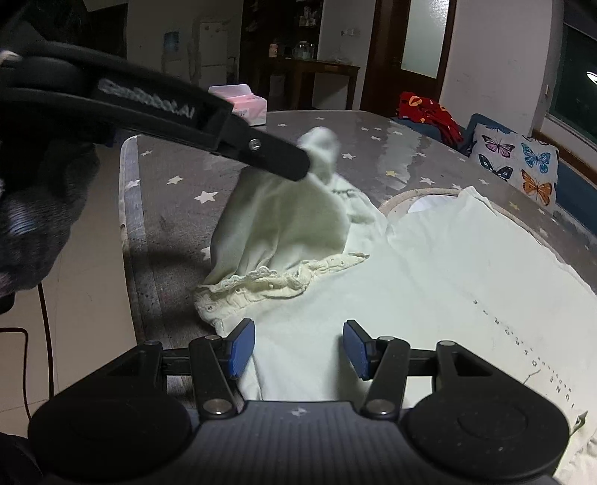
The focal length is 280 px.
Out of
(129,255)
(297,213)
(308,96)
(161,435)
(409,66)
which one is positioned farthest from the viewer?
(308,96)

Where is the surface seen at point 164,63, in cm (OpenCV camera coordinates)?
(-210.6, -308.2, 319.7)

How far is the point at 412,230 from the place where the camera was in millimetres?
279

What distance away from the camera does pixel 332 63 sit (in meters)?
2.088

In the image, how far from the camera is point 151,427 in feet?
0.151

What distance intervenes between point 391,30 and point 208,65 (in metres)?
2.880

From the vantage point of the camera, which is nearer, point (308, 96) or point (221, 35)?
point (308, 96)

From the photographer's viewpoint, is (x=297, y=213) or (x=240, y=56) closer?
(x=297, y=213)

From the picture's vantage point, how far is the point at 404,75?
6.811 feet

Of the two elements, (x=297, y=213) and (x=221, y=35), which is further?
(x=221, y=35)

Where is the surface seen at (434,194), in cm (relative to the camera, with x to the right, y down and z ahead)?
(19.7, -9.3, 36.0)

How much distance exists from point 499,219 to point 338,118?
0.448m

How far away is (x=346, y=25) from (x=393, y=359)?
316.3 cm

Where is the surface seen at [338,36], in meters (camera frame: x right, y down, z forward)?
(0.425, -2.333, 2.211)

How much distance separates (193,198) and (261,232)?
0.159 meters

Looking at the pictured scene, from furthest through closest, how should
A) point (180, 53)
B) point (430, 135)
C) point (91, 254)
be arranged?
1. point (180, 53)
2. point (430, 135)
3. point (91, 254)

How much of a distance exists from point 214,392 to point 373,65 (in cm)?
287.8

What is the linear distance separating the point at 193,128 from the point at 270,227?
9.3 centimetres

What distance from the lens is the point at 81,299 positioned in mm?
960

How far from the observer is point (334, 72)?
216.0 centimetres

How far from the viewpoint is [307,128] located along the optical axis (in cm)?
52.0

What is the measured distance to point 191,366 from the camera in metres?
0.075

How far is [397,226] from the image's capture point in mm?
282
